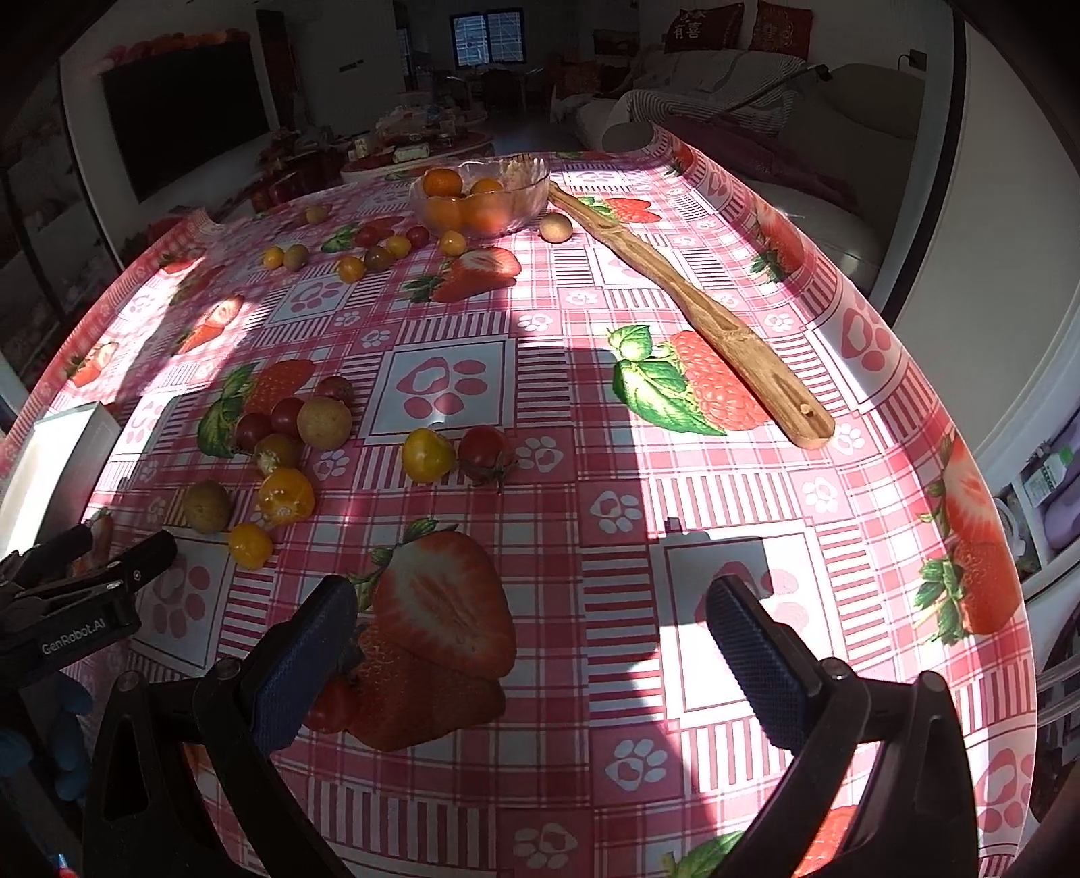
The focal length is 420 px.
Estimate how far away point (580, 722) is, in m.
0.112
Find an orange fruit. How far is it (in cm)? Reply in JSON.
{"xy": [440, 181], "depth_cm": 29.9}
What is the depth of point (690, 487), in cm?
16.1
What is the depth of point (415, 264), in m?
0.291
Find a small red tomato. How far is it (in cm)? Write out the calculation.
Location: (485, 455)
Opposite edges: (460, 440), (511, 470)
Size in the image = sqrt((511 - 460)^2 + (470 - 440)^2) = 59 px
Physical size ≈ 2.2 cm
Depth = focal length * physical size / size in the image = 420 * 2.2 / 59 = 15.7 cm
